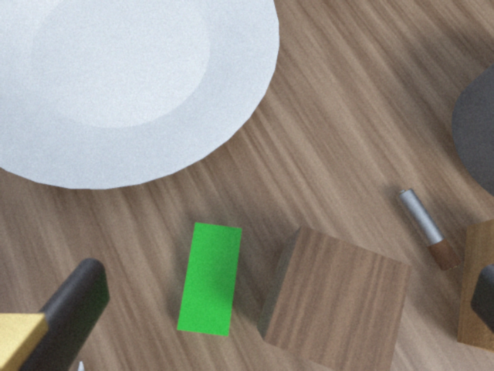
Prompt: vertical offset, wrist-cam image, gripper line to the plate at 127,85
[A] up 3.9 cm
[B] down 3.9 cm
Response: [A] up 3.9 cm

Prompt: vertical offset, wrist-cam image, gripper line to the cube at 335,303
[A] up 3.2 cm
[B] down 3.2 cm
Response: [B] down 3.2 cm

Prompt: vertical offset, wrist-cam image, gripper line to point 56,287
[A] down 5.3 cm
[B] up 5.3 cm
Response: [A] down 5.3 cm

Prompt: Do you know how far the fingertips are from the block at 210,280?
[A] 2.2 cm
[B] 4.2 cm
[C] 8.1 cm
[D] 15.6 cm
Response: [C] 8.1 cm

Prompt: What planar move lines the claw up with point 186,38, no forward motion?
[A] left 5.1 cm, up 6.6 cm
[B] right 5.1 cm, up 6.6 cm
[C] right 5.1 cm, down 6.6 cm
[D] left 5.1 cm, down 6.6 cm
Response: [A] left 5.1 cm, up 6.6 cm

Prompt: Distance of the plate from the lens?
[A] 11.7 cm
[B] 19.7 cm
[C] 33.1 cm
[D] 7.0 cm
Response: [B] 19.7 cm

